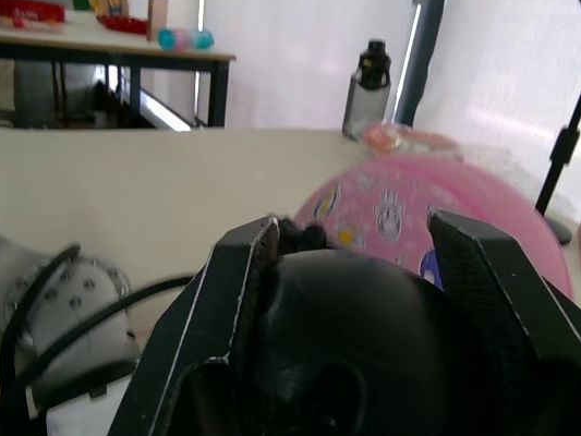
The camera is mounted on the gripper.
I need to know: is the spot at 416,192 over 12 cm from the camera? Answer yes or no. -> yes
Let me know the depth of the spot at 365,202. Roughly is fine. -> Maybe 22 cm.
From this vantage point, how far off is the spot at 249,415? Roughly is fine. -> Close to 6 cm.
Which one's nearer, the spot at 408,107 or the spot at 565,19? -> The spot at 565,19.
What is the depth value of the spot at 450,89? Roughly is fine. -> 100 cm or so.
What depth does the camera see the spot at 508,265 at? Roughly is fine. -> Roughly 7 cm from the viewpoint.
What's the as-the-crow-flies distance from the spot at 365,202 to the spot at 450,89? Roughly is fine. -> They're about 91 cm apart.
